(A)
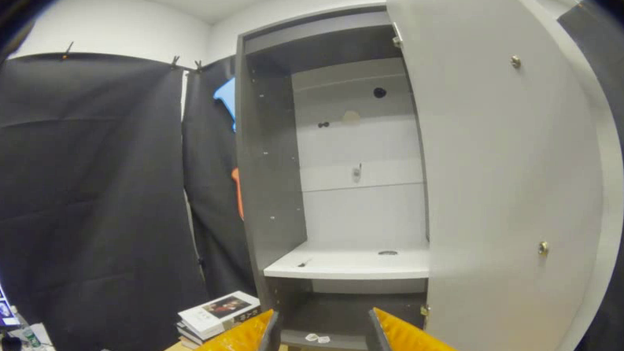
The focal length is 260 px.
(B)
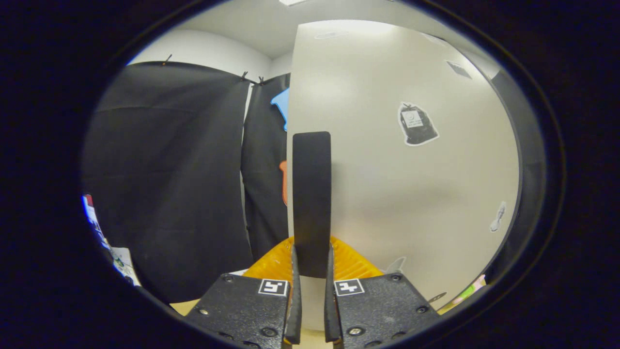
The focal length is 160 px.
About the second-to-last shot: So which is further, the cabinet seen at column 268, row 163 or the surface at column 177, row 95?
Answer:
surface at column 177, row 95
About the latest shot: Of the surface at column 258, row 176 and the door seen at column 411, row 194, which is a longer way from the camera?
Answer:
surface at column 258, row 176
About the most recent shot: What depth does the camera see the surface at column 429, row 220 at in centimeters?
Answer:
12
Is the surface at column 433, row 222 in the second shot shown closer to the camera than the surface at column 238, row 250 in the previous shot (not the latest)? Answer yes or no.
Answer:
Yes
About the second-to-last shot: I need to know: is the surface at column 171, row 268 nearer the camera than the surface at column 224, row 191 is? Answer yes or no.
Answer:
Yes
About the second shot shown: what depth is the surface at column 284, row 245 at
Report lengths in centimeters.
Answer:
12
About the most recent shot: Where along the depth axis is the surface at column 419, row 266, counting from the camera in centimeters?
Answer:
12
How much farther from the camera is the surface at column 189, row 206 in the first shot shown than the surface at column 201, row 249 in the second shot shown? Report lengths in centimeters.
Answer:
47
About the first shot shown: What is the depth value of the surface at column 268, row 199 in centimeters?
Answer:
52
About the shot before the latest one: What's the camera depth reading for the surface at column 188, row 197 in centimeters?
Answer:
104
